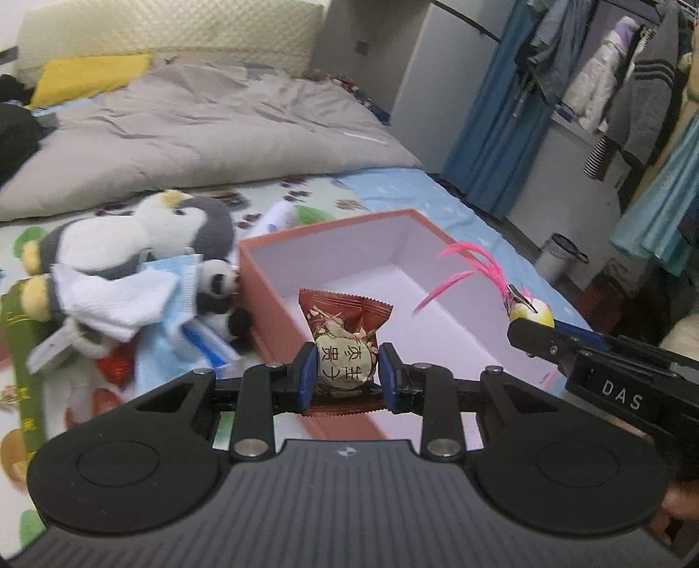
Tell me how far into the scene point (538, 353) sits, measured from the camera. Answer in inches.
6.5 inches
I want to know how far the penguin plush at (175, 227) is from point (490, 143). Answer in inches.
90.9 inches
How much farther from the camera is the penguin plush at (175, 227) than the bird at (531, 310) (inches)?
7.3 inches
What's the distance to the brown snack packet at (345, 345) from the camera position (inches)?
6.0 inches
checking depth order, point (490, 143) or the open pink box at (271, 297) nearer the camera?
The open pink box at (271, 297)
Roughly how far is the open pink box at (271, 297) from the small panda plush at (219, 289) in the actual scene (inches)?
3.2 inches
